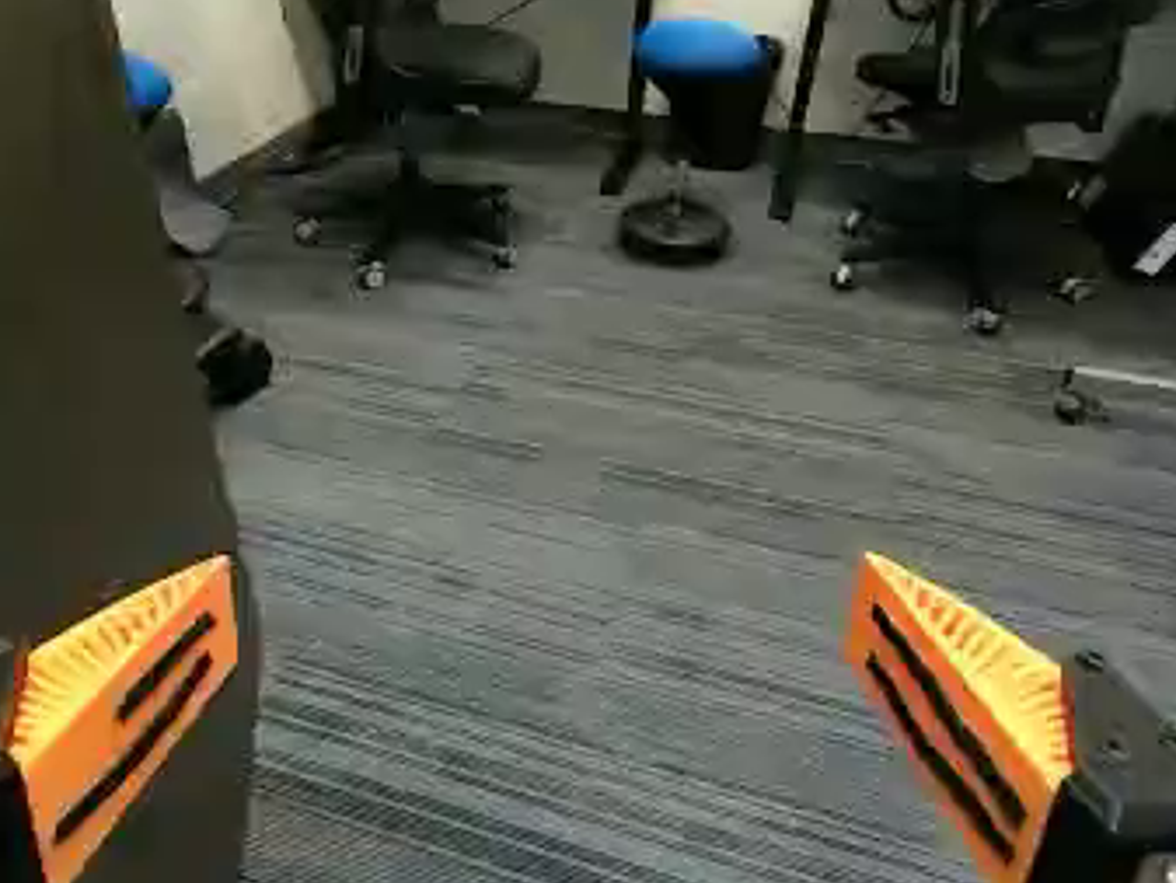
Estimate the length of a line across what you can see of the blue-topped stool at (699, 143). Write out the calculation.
Physical size: about 61.1 cm
Edges: (688, 262), (711, 19)
Size in the image = sqrt((711 - 688)^2 + (262 - 19)^2) = 244 px
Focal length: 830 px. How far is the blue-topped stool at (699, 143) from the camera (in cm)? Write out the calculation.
Distance = focal length * physical size / size in the image = 830 * 61.1 / 244 = 207.8 cm
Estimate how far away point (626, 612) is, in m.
1.32
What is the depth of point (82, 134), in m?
0.62
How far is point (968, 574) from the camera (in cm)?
139.5
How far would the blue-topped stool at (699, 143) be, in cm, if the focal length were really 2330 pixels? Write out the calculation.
Distance = focal length * physical size / size in the image = 2330 * 61.1 / 244 = 583.5 cm
